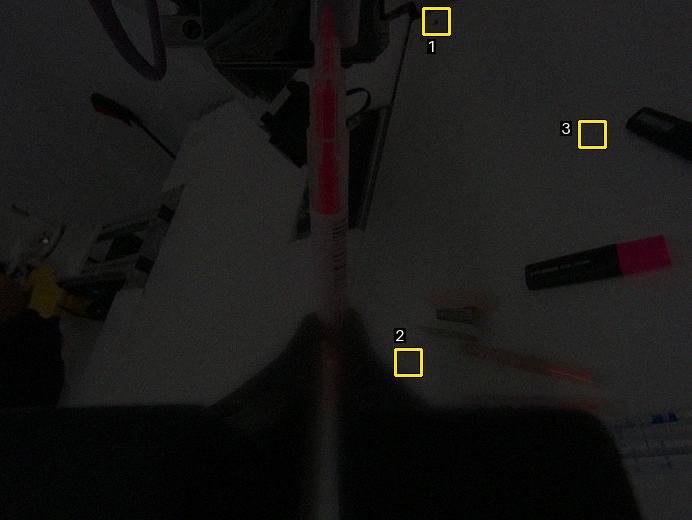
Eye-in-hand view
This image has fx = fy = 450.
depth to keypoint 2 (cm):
43
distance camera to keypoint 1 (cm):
67
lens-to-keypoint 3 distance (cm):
42
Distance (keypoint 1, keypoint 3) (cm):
35
